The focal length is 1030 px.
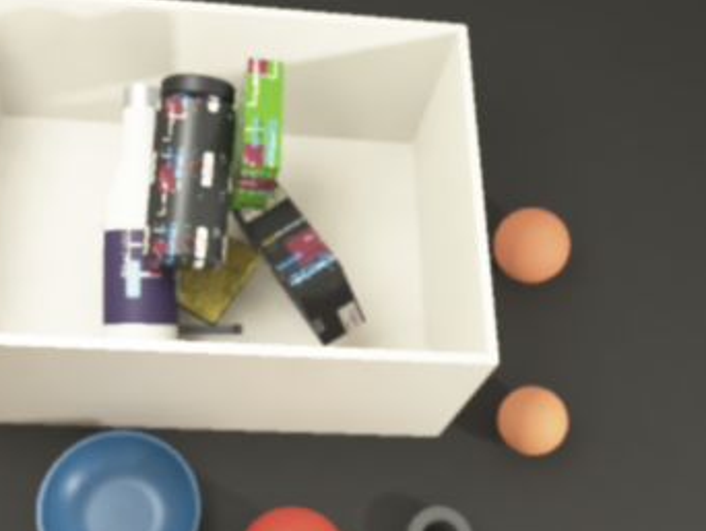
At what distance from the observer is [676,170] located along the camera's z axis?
105.2cm

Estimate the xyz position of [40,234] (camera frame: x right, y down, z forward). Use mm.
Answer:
(-275, -27, 893)

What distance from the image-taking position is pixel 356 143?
3.266 feet

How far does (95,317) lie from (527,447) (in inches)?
14.92

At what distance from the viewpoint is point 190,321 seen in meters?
0.882

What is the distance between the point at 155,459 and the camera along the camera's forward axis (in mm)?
807

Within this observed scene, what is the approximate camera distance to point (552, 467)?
34.76 inches

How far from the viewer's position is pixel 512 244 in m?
0.915

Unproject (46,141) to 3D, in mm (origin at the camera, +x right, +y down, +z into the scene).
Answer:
(-281, -114, 936)

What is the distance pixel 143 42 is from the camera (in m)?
0.857

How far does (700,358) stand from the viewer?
958mm

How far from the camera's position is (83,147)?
0.940 m

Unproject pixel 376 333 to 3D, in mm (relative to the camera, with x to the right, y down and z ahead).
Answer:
(21, 60, 908)
